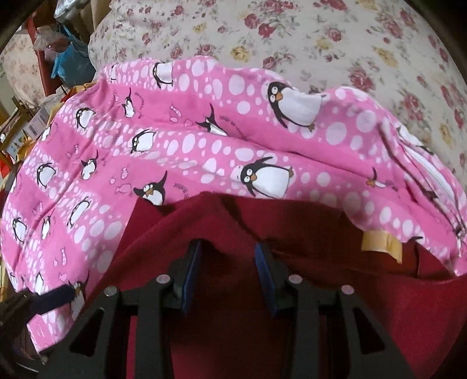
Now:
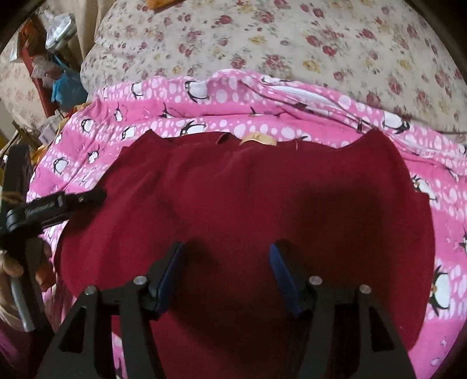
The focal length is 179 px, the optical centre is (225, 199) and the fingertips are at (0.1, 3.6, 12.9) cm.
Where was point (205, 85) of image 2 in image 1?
[317, 104]
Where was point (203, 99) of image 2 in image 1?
[301, 127]
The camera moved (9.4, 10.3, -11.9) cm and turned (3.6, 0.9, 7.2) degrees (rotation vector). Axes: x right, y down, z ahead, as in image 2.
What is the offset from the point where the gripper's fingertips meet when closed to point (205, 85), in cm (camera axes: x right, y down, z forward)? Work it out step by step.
Match in image 1: (317, 104)
Lens distortion: too large to triangulate
Depth ≈ 23.9 cm
Right of the camera ≈ -3.2 cm
Down from the camera ≈ -17.9 cm
From the fingertips = (right, down, depth) - fingertips = (-3.2, -17.9, 23.9) - (0.1, 3.6, 12.9) = (-3.3, -21.5, 11.0) cm
Would the fingertips close on that exact spot? no
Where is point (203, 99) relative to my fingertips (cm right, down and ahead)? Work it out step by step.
Match in image 1: (301, 127)
Lens distortion: too large to triangulate
Depth ≈ 26.3 cm
Right of the camera ≈ -3.7 cm
Down from the camera ≈ -16.6 cm
From the fingertips = (right, down, depth) - fingertips = (-3.7, -16.6, 26.3) - (0.1, 3.6, 12.9) = (-3.8, -20.2, 13.4) cm
Would the fingertips close on that exact spot? no
